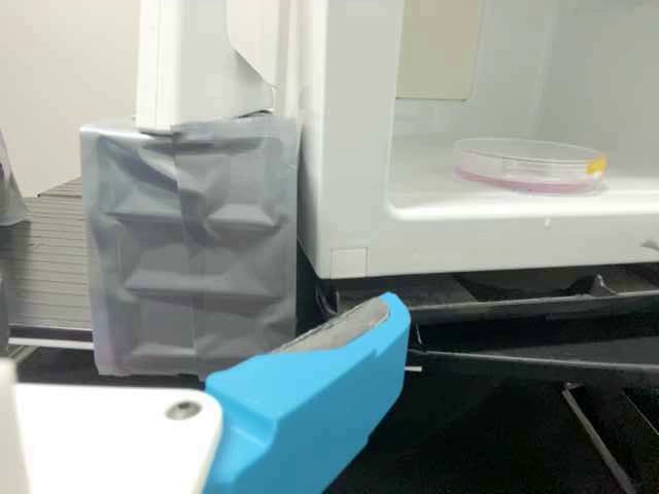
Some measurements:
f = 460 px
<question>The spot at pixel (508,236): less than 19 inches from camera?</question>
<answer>yes</answer>
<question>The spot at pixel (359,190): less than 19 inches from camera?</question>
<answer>yes</answer>
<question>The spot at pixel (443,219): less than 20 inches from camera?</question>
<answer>yes</answer>
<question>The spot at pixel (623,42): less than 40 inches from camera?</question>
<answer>yes</answer>
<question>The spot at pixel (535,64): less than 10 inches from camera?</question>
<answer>no</answer>
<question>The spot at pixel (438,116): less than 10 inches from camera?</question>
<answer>no</answer>
